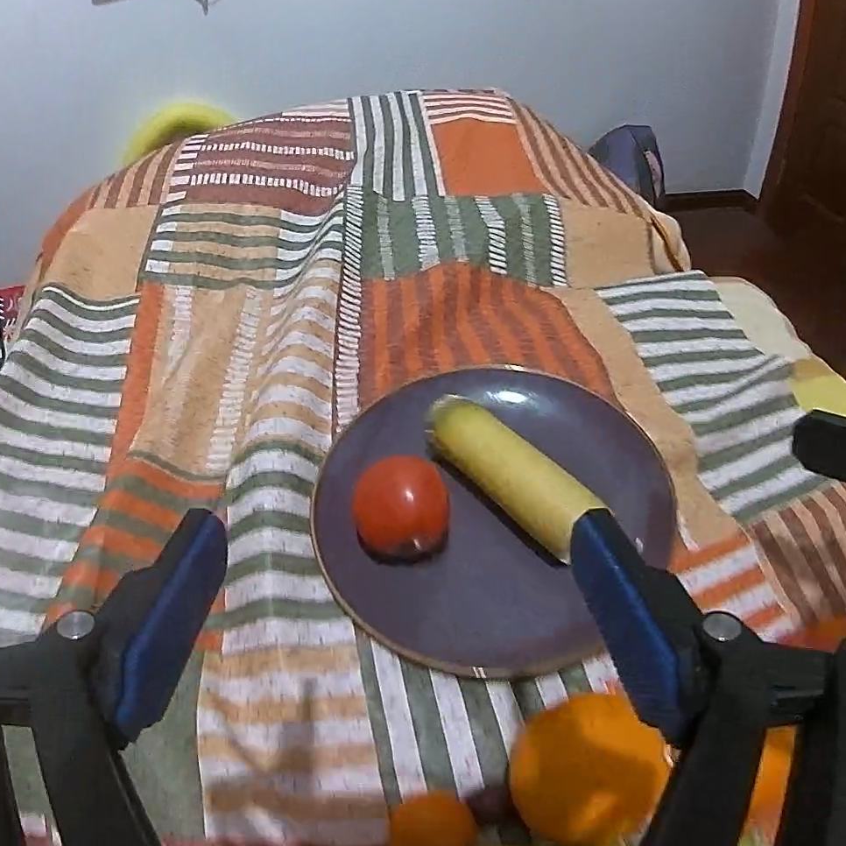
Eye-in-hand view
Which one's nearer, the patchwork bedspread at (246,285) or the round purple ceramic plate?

The round purple ceramic plate.

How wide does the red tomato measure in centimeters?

4.5 cm.

